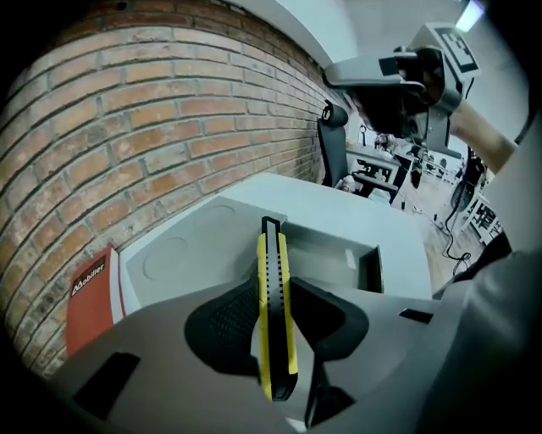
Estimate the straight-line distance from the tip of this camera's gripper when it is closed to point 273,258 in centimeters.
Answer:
2.0

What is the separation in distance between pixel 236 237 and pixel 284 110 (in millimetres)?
646

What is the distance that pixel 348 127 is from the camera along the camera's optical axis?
2.03m

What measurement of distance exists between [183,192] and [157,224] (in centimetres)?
11.1

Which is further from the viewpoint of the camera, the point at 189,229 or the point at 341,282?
the point at 189,229

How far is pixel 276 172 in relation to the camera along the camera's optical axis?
0.64 meters

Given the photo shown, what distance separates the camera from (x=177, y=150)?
0.26 metres

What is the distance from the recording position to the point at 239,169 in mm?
450

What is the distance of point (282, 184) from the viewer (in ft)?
1.44

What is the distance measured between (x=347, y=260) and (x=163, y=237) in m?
0.32

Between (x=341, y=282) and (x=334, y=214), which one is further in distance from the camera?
(x=334, y=214)

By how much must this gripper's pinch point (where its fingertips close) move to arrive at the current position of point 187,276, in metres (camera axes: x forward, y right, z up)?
(0.018, -0.109, -0.019)

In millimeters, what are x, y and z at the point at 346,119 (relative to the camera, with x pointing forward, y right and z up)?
(772, 577, 751)

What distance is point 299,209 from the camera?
1.024ft

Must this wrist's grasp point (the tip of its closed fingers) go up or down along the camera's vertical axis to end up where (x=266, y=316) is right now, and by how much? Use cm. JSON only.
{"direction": "down", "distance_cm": 2.8}

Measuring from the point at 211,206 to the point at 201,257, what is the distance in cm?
13.1

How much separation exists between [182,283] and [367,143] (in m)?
3.42

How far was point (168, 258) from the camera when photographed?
0.15m

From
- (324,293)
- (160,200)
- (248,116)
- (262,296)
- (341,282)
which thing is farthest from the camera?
(248,116)

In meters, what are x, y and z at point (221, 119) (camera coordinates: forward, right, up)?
(0.320, -0.155, 0.294)

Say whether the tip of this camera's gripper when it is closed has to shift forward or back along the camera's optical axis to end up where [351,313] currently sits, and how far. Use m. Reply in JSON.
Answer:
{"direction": "back", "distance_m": 0.062}

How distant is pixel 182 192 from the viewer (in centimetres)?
31.3

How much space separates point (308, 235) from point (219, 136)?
380 mm

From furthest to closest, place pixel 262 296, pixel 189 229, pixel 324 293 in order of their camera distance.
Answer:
pixel 189 229 > pixel 262 296 > pixel 324 293

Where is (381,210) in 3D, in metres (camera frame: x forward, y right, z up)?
(0.301, 0.311, 0.016)

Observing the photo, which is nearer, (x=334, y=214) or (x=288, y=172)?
(x=334, y=214)

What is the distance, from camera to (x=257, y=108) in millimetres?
401
